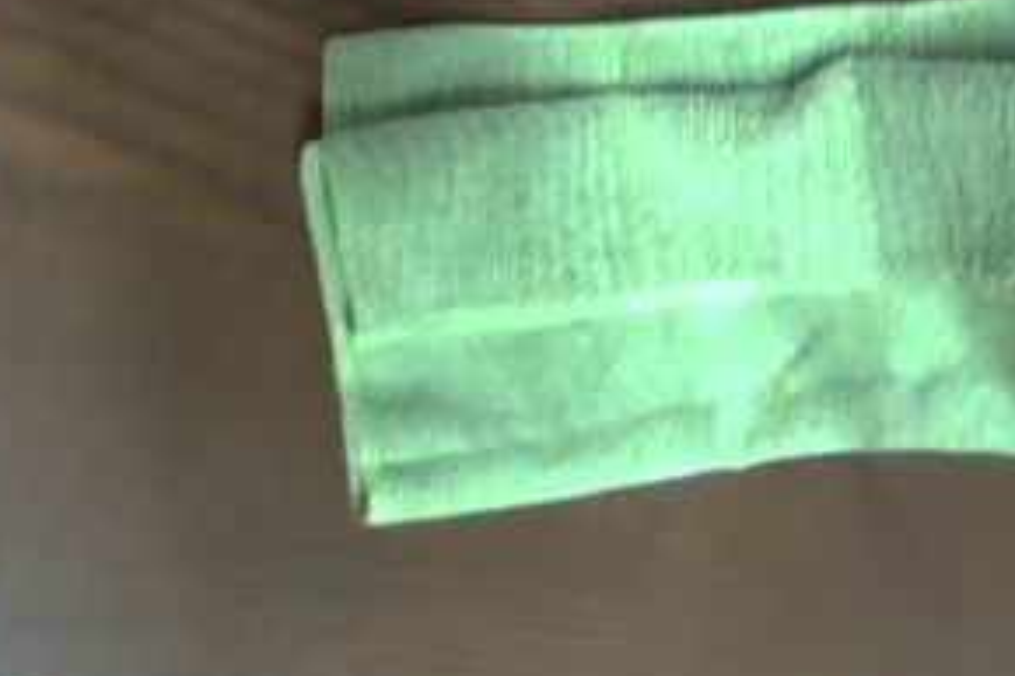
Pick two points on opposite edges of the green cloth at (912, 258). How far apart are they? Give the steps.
True size ≈ 12.5 cm
Endpoints: (911, 6), (913, 450)
Apparent size = √((913 - 911)² + (450 - 6)²) = 444 px
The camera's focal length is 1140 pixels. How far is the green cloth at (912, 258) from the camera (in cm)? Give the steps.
Depth = focal length × true size / apparent size = 1140 × 12.5 / 444 = 32.1 cm
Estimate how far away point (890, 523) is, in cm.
36.3
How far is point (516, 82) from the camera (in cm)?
31.5
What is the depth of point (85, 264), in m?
0.28
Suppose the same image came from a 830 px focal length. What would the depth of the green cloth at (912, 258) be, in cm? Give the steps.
Depth = focal length × true size / apparent size = 830 × 12.5 / 444 = 23.4 cm
